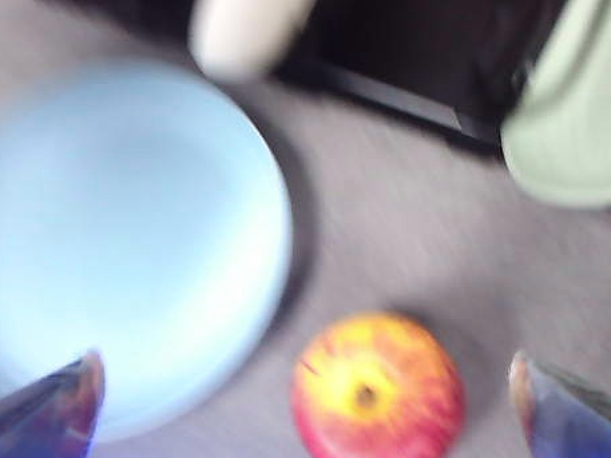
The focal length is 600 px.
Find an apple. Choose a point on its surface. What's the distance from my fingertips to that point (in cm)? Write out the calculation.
Where the fingertips would meet: pixel (310, 369), depth ≈ 13.4 cm
Apple: pixel (380, 397), depth ≈ 22.9 cm
Ahead = object depth - fingertip depth = 22.9 - 13.4 = 9.5 cm
Right of the fingertips ≈ 2.6 cm
Down from the fingertips ≈ 2.9 cm
Total distance = √(ahead² + right² + down²) = √(9.5² + 2.6² + 2.9²) = 10.3 cm
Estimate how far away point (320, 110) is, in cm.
33.5
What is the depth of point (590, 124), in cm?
27.2
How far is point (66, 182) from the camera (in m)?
0.343
